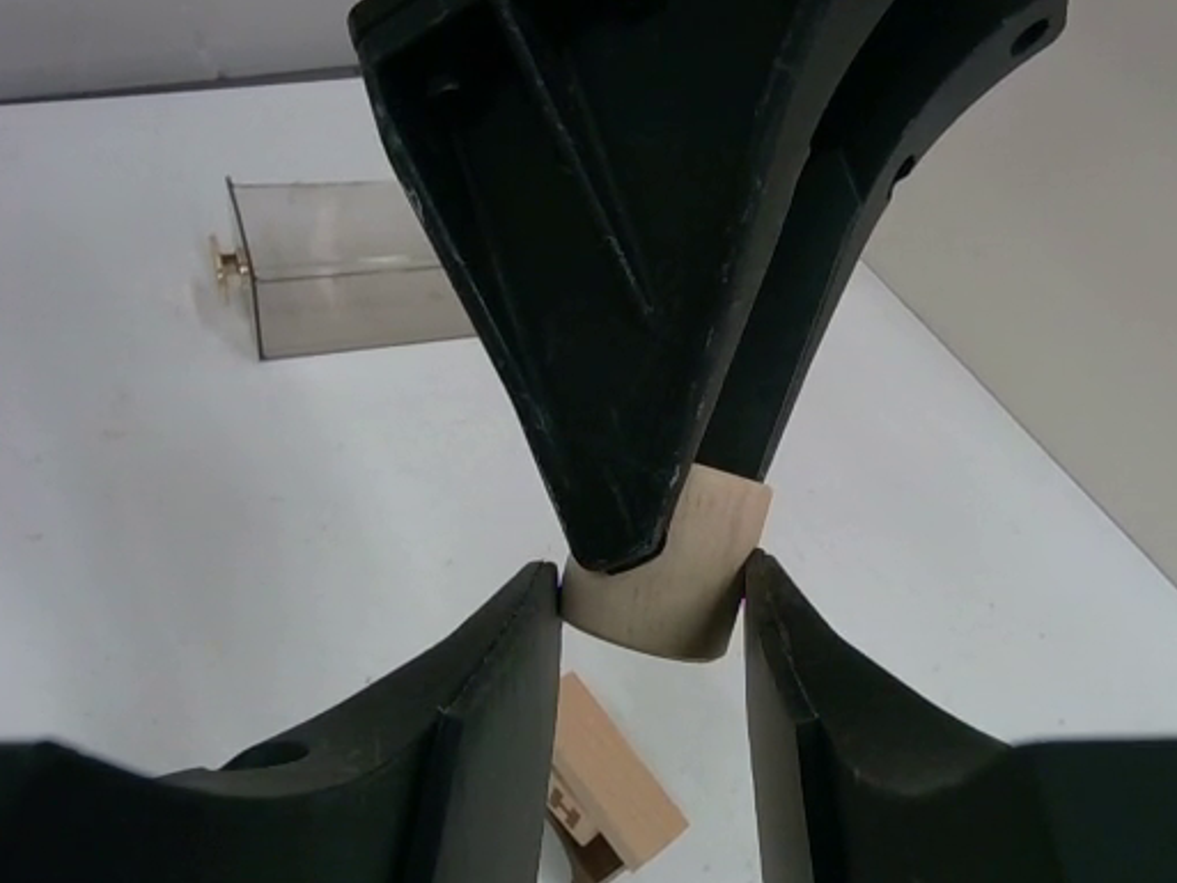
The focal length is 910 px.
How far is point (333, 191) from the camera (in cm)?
52.7
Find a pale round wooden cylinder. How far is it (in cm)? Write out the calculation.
Position in the image: (673, 606)
Opposite edges: (634, 647), (686, 481)
Size in pixels = sqrt((686 - 634)^2 + (647 - 481)^2) = 174 px
Real size: about 2.6 cm
Depth = focal length * real size / size in pixels = 910 * 2.6 / 174 = 13.6 cm
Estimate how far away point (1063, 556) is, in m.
0.589
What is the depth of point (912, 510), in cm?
57.5
